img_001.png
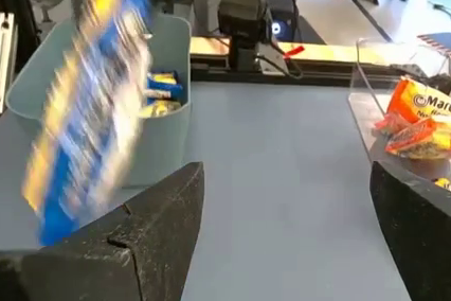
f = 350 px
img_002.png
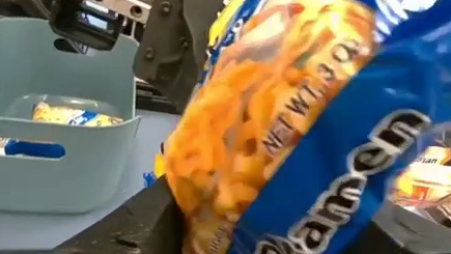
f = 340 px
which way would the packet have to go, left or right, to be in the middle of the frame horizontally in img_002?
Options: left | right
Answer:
left
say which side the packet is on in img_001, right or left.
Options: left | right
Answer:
right
